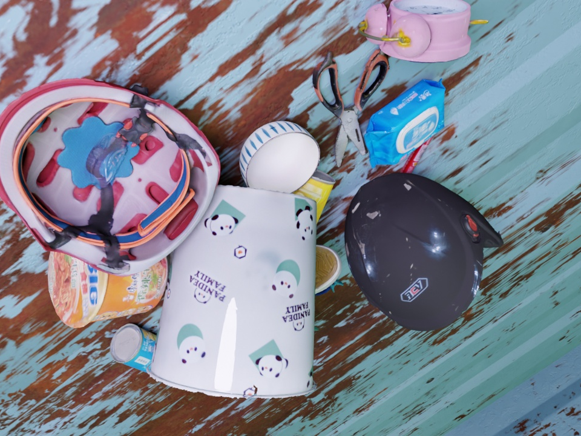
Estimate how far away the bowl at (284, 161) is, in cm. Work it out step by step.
Edges: (239, 156), (319, 156)
Physical size ≈ 11.6 cm
Size in pixels = 319 - 239 = 80 px
Focal length ≈ 560 px
Distance = focal length * physical size / size in pixels = 560 * 11.6 / 80 = 81.2 cm
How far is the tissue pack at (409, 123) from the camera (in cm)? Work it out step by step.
Edges: (366, 147), (445, 89)
Physical size ≈ 15.4 cm
Size in pixels = sqrt((445 - 366)^2 + (147 - 89)^2) = 98 px
Distance = focal length * physical size / size in pixels = 560 * 15.4 / 98 = 88.0 cm
